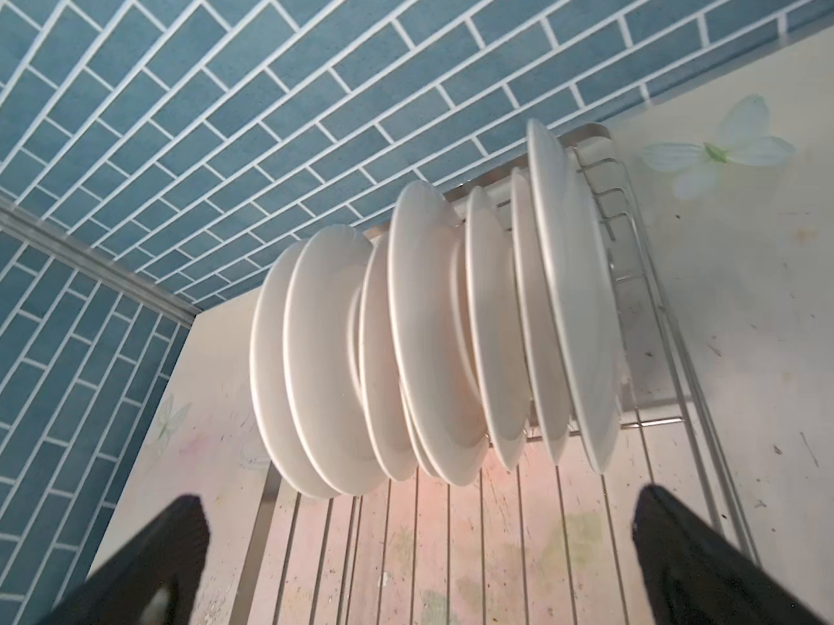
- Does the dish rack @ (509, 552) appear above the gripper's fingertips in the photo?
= No
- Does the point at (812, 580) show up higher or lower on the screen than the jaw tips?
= Lower
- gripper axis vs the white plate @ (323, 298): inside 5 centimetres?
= No
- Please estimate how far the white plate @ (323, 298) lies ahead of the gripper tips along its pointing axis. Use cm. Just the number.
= 17.4
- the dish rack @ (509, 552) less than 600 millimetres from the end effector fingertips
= Yes
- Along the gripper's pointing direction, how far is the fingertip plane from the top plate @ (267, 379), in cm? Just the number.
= 14.5
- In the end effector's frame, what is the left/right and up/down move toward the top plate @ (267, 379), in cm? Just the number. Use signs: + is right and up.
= -8.6, -9.1
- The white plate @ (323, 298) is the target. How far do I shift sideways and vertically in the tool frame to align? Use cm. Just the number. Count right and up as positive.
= -5.4, -5.5
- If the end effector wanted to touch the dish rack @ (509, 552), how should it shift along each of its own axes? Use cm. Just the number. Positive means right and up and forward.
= 7.3, -23.9, 13.7
